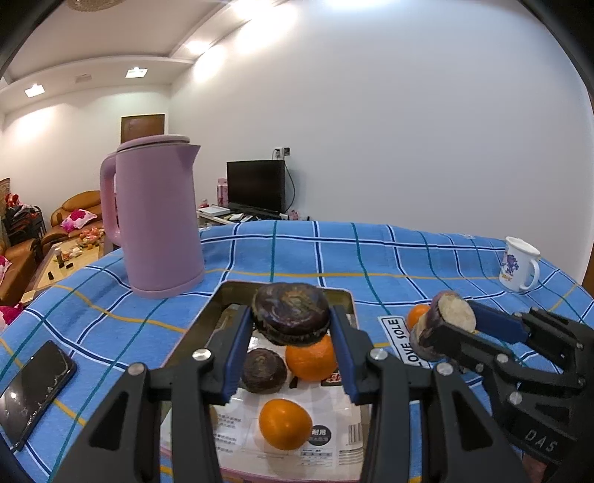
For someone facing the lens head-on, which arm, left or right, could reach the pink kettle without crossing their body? right
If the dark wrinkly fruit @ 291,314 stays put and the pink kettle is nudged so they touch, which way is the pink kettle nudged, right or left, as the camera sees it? right
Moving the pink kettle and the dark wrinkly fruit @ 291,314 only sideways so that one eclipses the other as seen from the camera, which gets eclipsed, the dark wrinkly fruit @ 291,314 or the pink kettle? the pink kettle
